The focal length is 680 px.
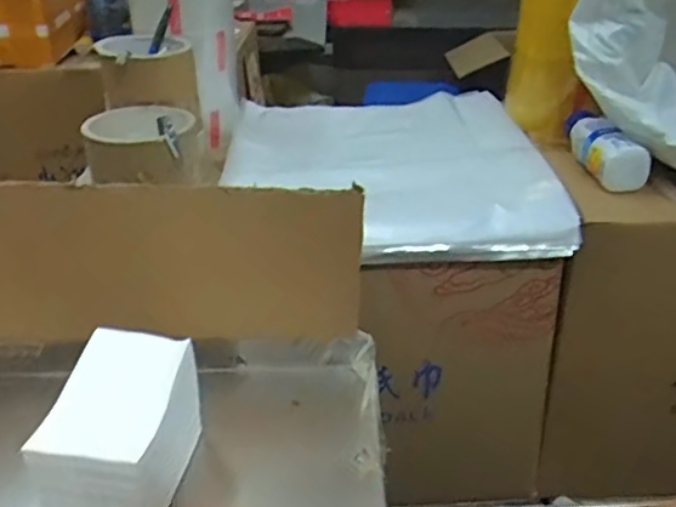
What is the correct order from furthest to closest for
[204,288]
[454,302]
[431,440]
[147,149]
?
[431,440]
[454,302]
[147,149]
[204,288]

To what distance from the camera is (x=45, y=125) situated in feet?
4.015

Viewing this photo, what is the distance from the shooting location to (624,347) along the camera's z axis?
2.245 ft

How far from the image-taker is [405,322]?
2.200 ft

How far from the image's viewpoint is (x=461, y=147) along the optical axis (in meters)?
0.724

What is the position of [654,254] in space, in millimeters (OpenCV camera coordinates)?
(293, 1, 620)

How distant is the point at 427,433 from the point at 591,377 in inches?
7.15

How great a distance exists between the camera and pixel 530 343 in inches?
26.82

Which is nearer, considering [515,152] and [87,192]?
[87,192]

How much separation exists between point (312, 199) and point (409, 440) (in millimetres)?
354

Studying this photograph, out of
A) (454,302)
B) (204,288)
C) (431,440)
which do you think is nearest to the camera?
(204,288)

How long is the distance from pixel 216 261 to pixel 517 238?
0.270 metres

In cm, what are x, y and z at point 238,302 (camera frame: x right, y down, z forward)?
(-7.8, 3.9, 53.9)

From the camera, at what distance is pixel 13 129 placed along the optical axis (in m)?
1.225

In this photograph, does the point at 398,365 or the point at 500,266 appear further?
the point at 398,365

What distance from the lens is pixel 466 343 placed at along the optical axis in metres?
0.682

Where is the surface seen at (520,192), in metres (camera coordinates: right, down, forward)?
(0.171, -0.058, 0.635)

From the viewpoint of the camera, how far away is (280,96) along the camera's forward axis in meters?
2.732

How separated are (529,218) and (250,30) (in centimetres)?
83.7

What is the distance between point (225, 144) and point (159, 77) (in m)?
0.150

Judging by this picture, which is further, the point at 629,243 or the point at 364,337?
the point at 629,243

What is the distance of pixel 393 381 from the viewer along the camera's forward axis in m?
0.702

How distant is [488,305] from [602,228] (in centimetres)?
12.7
